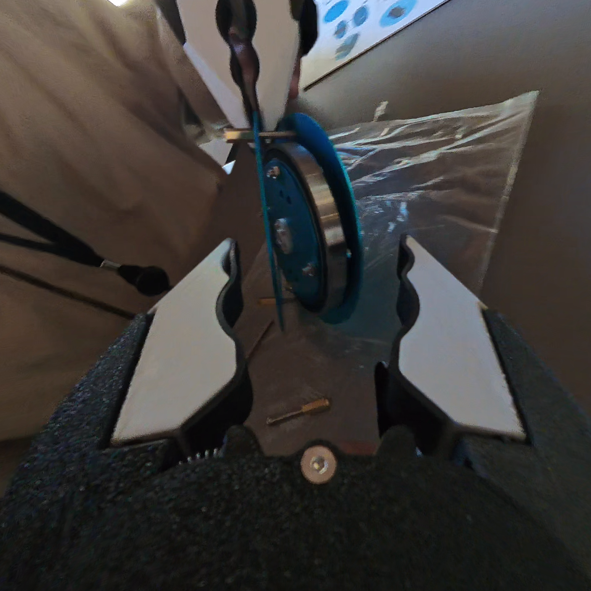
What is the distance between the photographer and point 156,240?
0.351 meters

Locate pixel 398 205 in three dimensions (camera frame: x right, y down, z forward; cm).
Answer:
(7.2, -6.3, 20.3)

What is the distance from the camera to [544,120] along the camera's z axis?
161mm

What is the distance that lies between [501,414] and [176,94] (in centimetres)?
43.0

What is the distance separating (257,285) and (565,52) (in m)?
0.264

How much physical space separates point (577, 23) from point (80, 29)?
1.375 feet

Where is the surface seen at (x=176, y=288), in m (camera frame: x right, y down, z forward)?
(-0.037, -0.003, 0.102)

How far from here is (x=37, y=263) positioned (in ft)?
0.938

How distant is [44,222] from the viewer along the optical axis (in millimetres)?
280

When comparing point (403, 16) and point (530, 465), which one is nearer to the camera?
point (530, 465)

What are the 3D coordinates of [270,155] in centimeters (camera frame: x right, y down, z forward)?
(-1.2, -7.0, 14.9)

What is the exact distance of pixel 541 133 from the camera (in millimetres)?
160

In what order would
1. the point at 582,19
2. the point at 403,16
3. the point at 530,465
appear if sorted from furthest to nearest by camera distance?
the point at 403,16, the point at 582,19, the point at 530,465

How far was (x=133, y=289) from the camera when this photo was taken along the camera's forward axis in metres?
0.342

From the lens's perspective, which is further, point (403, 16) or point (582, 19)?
point (403, 16)

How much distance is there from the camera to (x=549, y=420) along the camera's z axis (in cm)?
6.0

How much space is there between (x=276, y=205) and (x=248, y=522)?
135mm

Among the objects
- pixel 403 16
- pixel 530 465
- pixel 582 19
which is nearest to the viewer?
pixel 530 465

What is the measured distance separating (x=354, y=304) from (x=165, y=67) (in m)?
0.370

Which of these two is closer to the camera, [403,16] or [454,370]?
[454,370]

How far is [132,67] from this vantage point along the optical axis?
0.325 m

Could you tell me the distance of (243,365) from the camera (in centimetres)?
7.8
